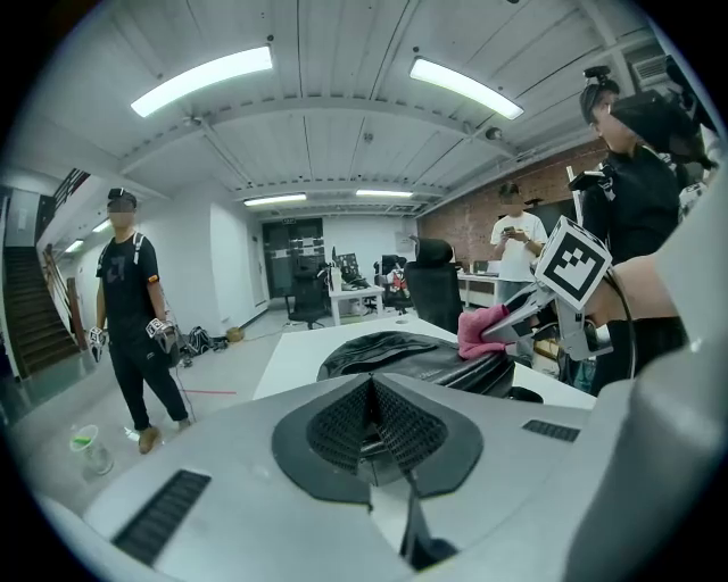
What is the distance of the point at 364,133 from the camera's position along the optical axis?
6.203 ft

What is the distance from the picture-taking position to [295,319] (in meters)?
2.172

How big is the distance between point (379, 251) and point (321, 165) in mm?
2800

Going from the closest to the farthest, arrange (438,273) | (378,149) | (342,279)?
(438,273) → (342,279) → (378,149)

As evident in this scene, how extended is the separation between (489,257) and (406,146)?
256.1cm

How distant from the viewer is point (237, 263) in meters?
3.074

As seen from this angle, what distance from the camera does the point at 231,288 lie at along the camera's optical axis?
2.788 m

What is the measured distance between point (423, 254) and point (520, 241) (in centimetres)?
98.1

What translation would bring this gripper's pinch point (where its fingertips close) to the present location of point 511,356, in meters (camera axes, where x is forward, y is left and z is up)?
(0.084, -0.193, -0.039)

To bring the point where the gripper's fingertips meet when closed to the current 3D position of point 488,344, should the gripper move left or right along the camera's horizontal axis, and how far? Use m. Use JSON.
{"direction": "right", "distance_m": 0.167}

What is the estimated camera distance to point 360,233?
476.0 cm

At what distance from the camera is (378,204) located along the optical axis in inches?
167.12

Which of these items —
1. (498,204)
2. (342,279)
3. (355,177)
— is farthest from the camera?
(355,177)

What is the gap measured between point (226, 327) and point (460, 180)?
5620mm

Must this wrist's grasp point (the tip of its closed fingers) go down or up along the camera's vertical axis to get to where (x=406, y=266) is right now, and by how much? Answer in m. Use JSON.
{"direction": "up", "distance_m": 0.165}

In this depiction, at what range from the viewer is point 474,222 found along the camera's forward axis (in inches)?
127.71

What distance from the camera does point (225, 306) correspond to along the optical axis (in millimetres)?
2539

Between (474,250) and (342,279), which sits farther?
(474,250)

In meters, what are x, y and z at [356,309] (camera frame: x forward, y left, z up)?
(2.927, 0.210, -0.317)

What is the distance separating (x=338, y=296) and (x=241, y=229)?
3.318 metres

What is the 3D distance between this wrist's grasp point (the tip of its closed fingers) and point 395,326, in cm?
60.0

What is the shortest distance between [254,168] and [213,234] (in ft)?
4.318

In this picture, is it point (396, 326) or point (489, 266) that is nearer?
point (396, 326)

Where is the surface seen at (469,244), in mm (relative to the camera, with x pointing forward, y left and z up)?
(3479, -2244, 1041)

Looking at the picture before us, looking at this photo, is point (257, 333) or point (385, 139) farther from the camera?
point (257, 333)

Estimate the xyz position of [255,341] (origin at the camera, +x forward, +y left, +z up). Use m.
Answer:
(2.463, 1.854, -0.824)

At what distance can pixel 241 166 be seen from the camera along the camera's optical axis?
207.0cm
